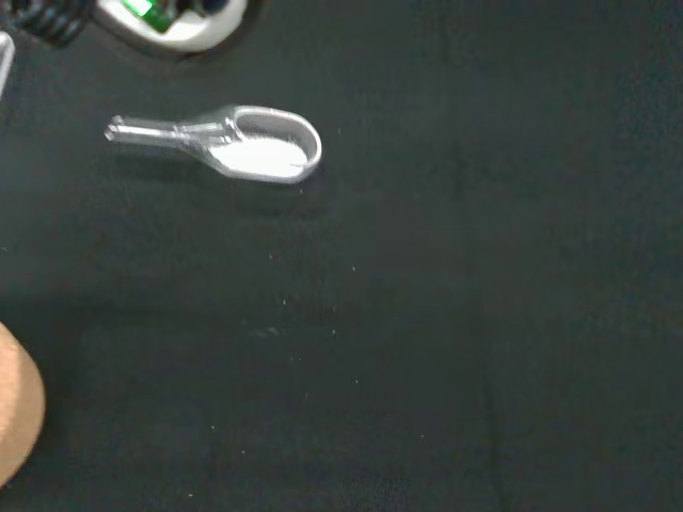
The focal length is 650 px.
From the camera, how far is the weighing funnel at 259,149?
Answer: 13.4 inches
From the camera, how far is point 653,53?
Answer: 16.4 inches
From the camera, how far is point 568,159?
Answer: 14.4 inches
